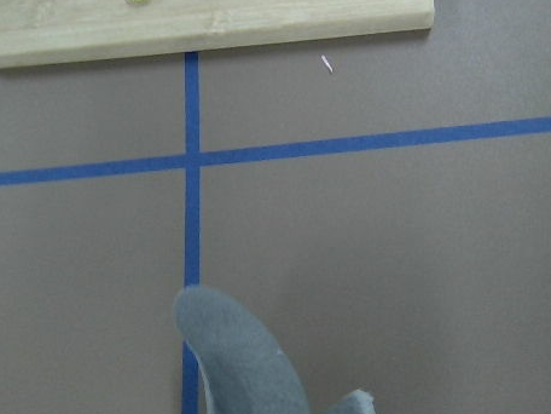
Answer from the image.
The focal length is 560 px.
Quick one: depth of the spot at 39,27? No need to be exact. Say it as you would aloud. four hundred thirteen millimetres
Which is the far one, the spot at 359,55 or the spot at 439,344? the spot at 359,55
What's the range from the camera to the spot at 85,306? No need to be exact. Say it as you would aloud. three hundred sixty-two millimetres
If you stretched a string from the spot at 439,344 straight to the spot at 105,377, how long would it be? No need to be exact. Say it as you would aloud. two hundred four millimetres
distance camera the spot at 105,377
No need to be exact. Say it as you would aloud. three hundred forty-seven millimetres
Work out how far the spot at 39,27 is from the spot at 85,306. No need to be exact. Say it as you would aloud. two hundred seven millimetres
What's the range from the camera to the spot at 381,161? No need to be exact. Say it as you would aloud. three hundred fifty-six millimetres
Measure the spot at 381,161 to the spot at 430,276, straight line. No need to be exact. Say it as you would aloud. seventy-nine millimetres
